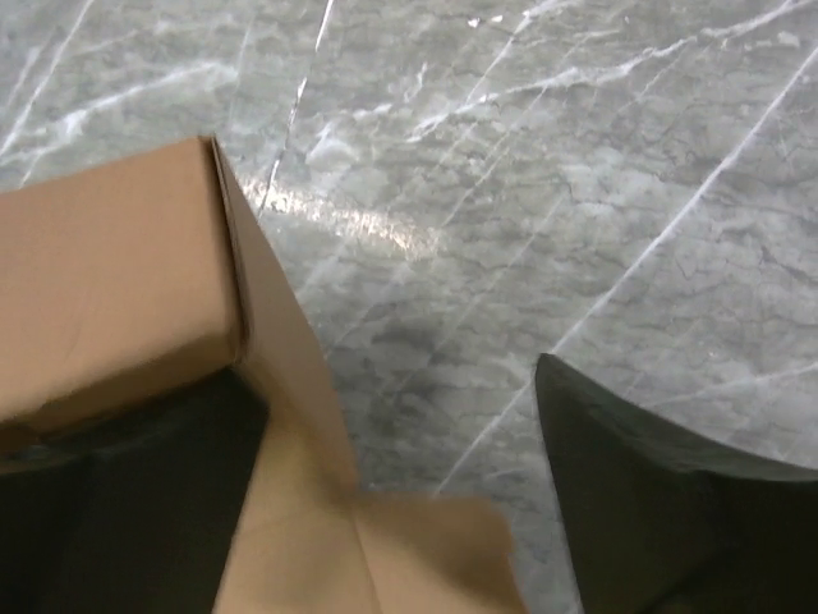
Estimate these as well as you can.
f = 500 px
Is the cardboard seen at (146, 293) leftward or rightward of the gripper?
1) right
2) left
2) left
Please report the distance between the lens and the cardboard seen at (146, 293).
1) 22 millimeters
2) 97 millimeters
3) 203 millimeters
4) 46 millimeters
2) 97 millimeters
